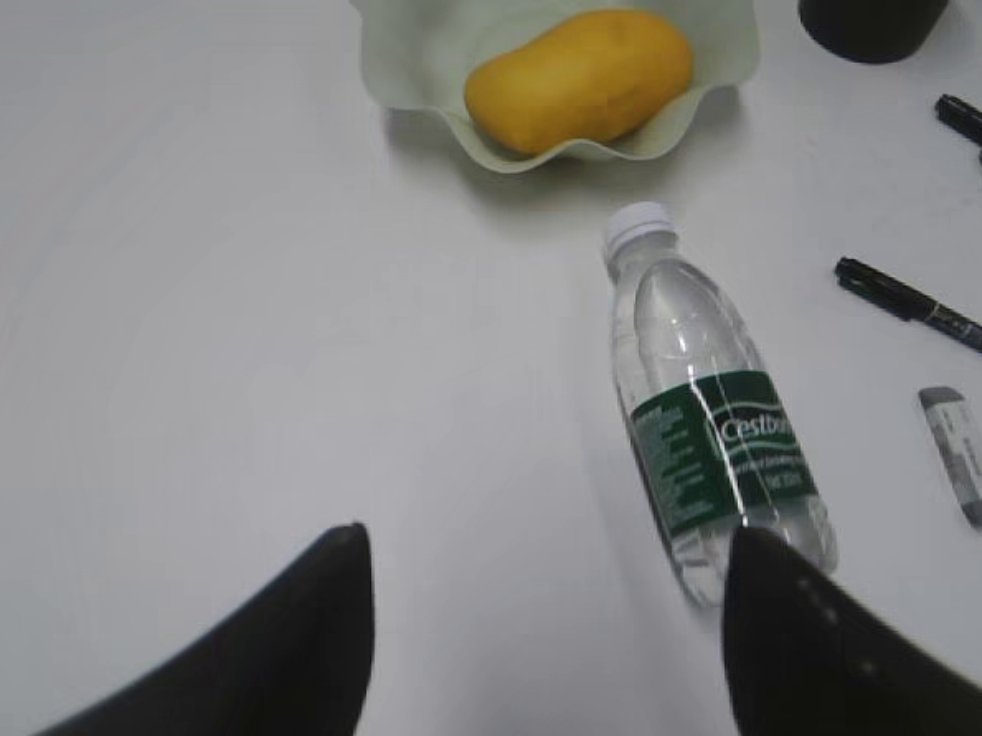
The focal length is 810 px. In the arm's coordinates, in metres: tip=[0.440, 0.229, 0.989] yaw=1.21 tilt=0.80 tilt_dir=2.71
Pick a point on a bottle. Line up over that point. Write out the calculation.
Bottle: at (717, 446)
Going straight down, the gripper lands at: (497, 679)
Gap right in the picture ≈ 0.079 m
Gap up in the picture ≈ 0.079 m
Picture right, in the arm's axes = (cos(yaw), sin(yaw)) = (cos(1.21), sin(1.21)) = (0.353, 0.936)
Picture up, in the arm's axes = (-sin(yaw), cos(yaw)) = (-0.936, 0.353)
Move = gap right × picture right + gap up × picture up = 0.079 × (0.353, 0.936) + 0.079 × (-0.936, 0.353) = (-0.046, 0.102) m
Goal = tip + move = (0.440, 0.229) + (-0.046, 0.102) = (0.394, 0.331) m
Distance to move = √((-0.046)² + 0.102²) = 0.112 m
Already lined up (within 0.02 m)? 0.112 ≥ 0.02, so no
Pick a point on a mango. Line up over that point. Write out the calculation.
Mango: at (603, 70)
Going straight down, the gripper lands at: (497, 679)
Gap right in the picture ≈ 0.043 m
Gap up in the picture ≈ 0.273 m
Picture right, in the arm's axes = (cos(yaw), sin(yaw)) = (cos(1.21), sin(1.21)) = (0.353, 0.936)
Picture up, in the arm's axes = (-sin(yaw), cos(yaw)) = (-0.936, 0.353)
Move = gap right × picture right + gap up × picture up = 0.043 × (0.353, 0.936) + 0.273 × (-0.936, 0.353) = (-0.240, 0.137) m
Goal = tip + move = (0.440, 0.229) + (-0.240, 0.137) = (0.200, 0.366) m
Distance to move = √((-0.240)² + 0.137²) = 0.276 m
Already lined up (within 0.02 m)? 0.276 ≥ 0.02, so no
